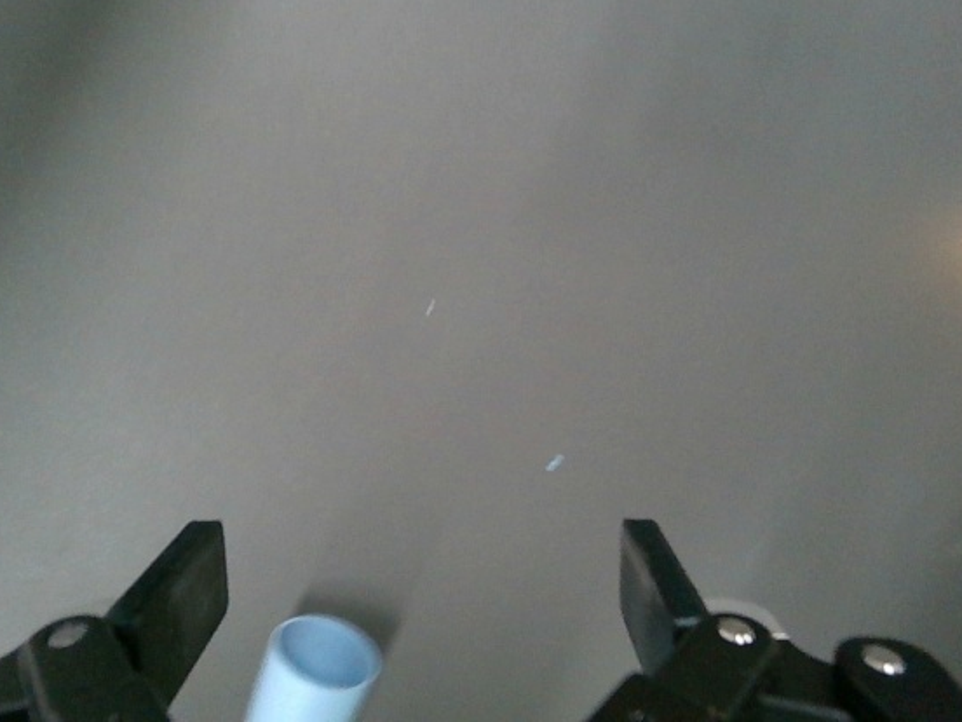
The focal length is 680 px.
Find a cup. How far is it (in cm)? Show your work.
Location: (311, 674)
Edge pixels: (260, 667), (382, 667)
Size in pixels = 382 − 260 = 122 px
True size ≈ 9.0 cm
Distance from the camera = focal length × true size ÷ size in pixels = 680 × 9.0 ÷ 122 = 50.2 cm
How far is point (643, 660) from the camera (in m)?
0.130
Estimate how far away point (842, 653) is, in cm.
9.9
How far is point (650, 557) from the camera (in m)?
0.131
